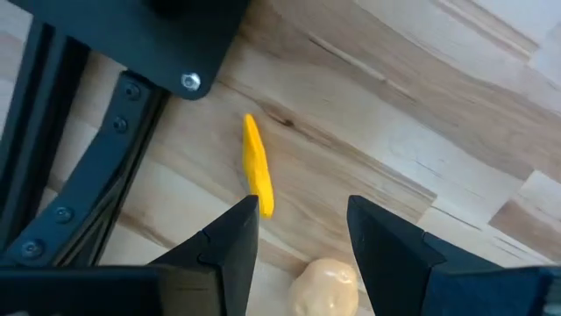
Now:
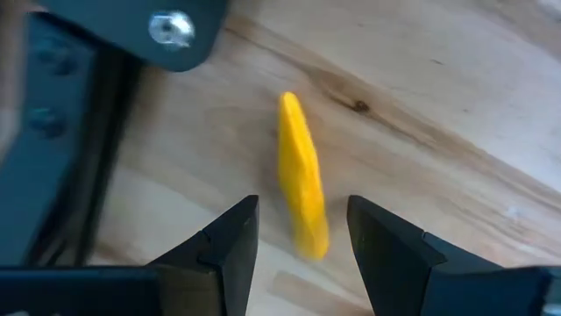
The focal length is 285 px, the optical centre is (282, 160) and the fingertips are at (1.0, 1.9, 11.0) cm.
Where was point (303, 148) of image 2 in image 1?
[257, 147]
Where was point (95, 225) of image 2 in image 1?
[123, 198]
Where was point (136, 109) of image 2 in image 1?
[161, 121]
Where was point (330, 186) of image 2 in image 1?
[272, 168]
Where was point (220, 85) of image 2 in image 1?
[211, 109]
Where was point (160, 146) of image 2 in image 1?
[173, 143]
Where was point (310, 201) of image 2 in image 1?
[261, 178]
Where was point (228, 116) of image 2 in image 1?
[214, 127]
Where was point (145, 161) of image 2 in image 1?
[162, 153]
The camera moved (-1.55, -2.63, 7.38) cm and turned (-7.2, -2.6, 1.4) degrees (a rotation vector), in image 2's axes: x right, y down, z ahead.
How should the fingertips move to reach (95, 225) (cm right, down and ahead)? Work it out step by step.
In image 1: (123, 198)
Lens distortion: small
With the camera's turn undone = (123, 198) rotated by (7.2, 2.6, -1.4) degrees = (141, 165)
Disparity in y = 165 − 225 = -60 px
Pixels from centre = 165 − 160 = 5 px
Depth = (focal length × move down − pixels from centre × move ahead) / disparity = (285 × (-2.63) − 5 × 7.38) / (-60) = (-749.55 − 36.9) / (-60) = -786.45 / (-60) = 13.1 cm
Right of the camera = (x − centre x) × depth / focal length = (95 − 282) × 13.1 / 285 = -8.6 cm
Down from the camera = (y − centre y) × depth / focal length = (225 − 160) × 13.1 / 285 = 3.0 cm
From the fingertips = (right, down, depth) − fingertips = (-8.6, 3.0, 13.1) − (1.0, 1.9, 11.0) = (-9.6, 1.1, 2.1) cm
Would closing now pinch that exact spot? no
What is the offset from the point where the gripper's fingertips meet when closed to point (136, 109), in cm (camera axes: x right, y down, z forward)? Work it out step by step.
In image 1: (161, 121)
Lens distortion: small
With the camera's turn undone = (161, 121) rotated by (7.2, 2.6, -1.4) degrees = (172, 88)
Disparity in x = 172 − 136 = 36 px
Pixels from centre = 172 − 282 = -110 px
Depth = (focal length × move right − pixels from centre × move ahead) / disparity = (285 × (-1.55) − (-110) × 7.38) / 36 = (-441.75 − (-811.8)) / 36 = 370.05 / 36 = 10.3 cm
Right of the camera = (x − centre x) × depth / focal length = (136 − 282) × 10.3 / 285 = -5.3 cm
Down from the camera = (y − centre y) × depth / focal length = (109 − 160) × 10.3 / 285 = -1.8 cm
From the fingertips = (right, down, depth) − fingertips = (-5.3, -1.8, 10.3) − (1.0, 1.9, 11.0) = (-6.3, -3.7, -0.7) cm
Would closing now pinch that exact spot? no
